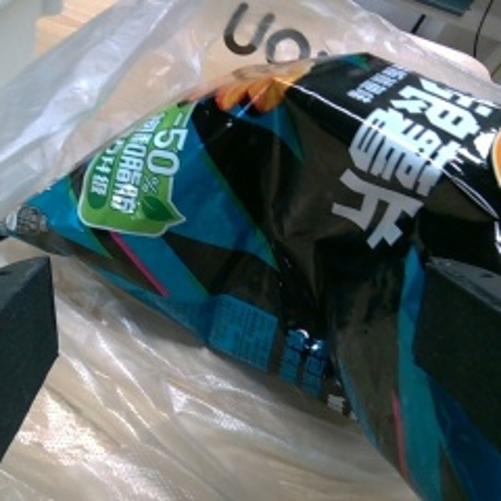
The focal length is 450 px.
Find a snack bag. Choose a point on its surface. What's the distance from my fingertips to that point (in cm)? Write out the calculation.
Where the fingertips would meet: pixel (230, 285), depth ≈ 11.2 cm
Snack bag: pixel (266, 211), depth ≈ 15.3 cm
Forward = object depth - fingertip depth = 15.3 - 11.2 = 4.1 cm
Right of the fingertips ≈ 1.5 cm
Down from the fingertips ≈ -2.2 cm
Total distance = sqrt(forward^2 + right^2 + down^2) = sqrt(4.1^2 + 1.5^2 + (-2.2)^2) = 4.9 cm
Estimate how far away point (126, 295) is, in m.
0.187
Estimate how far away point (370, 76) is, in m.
0.132
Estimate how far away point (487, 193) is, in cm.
10.5
